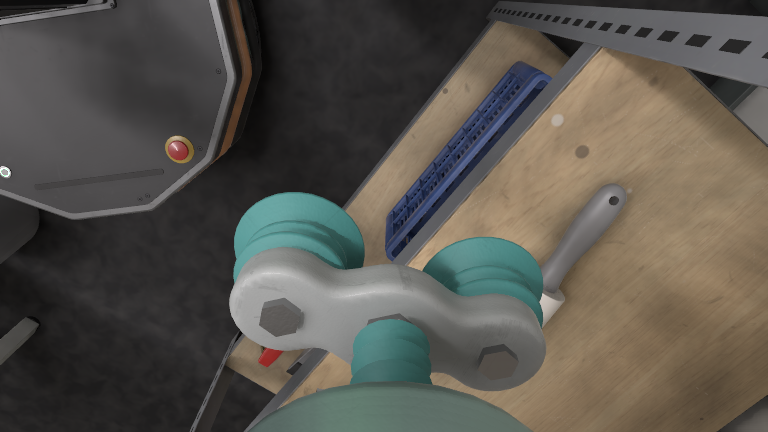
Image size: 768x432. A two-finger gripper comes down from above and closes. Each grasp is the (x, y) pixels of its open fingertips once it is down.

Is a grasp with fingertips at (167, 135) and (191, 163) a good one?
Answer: Yes

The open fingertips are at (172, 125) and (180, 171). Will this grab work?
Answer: Yes

